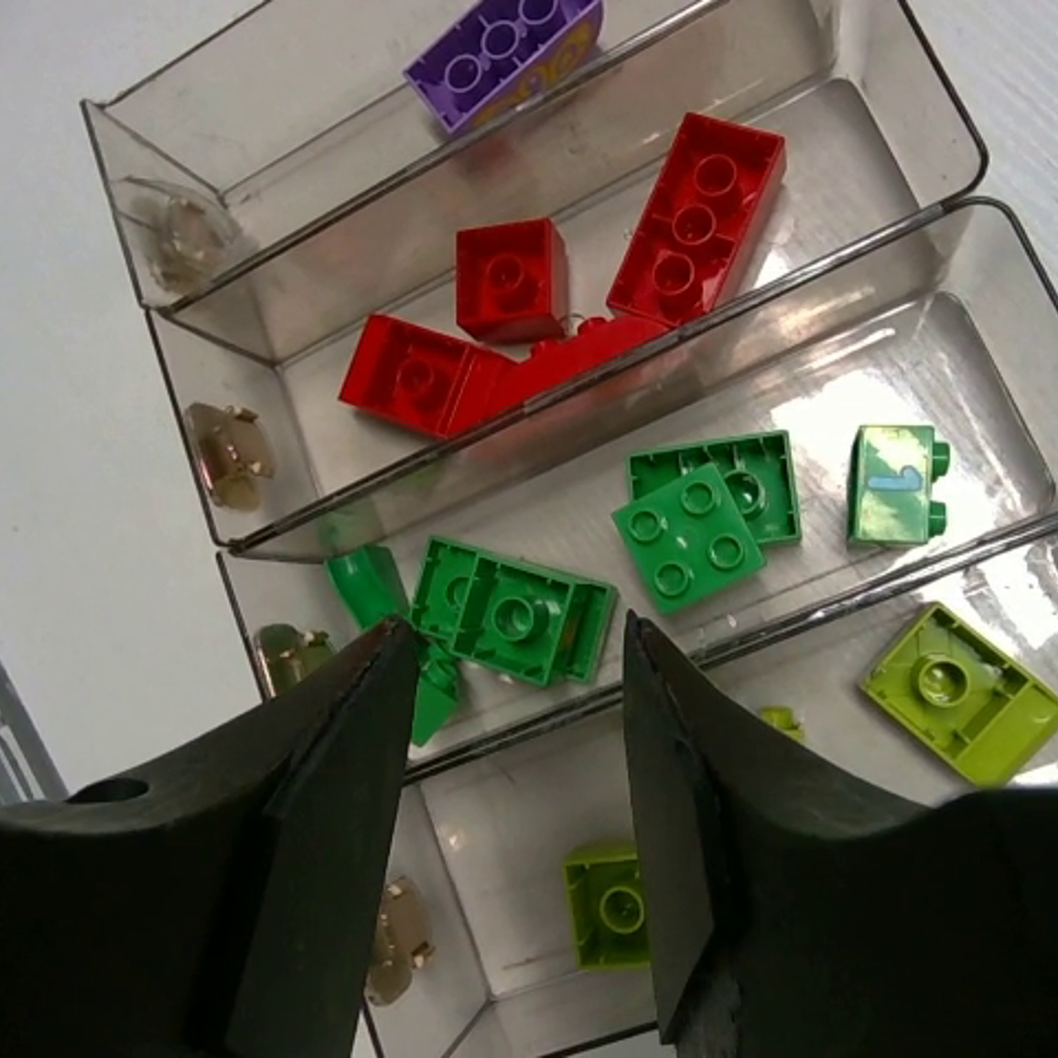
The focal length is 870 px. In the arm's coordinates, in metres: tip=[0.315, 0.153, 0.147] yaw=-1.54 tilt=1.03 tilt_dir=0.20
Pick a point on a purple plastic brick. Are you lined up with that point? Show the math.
Purple plastic brick: pixel (512, 49)
Spot straight below the gripper: (645, 644)
Offset right in the picture ≈ -0.037 m
Offset up in the picture ≈ 0.192 m
Picture right, in the arm's axes = (cos(yaw), sin(yaw)) = (cos(-1.54), sin(-1.54)) = (0.031, -1.000)
Picture up, in the arm's axes = (-sin(yaw), cos(yaw)) = (1.000, 0.031)
Move = offset right × picture right + offset up × picture up = -0.037 × (0.031, -1.000) + 0.192 × (1.000, 0.031) = (0.191, 0.043) m
New position = tip + move = (0.315, 0.153) + (0.191, 0.043) = (0.506, 0.196) m
Distance to move = √(0.191² + 0.043²) = 0.196 m
Lined up (within 0.02 m)? 0.196 ≥ 0.02, so no
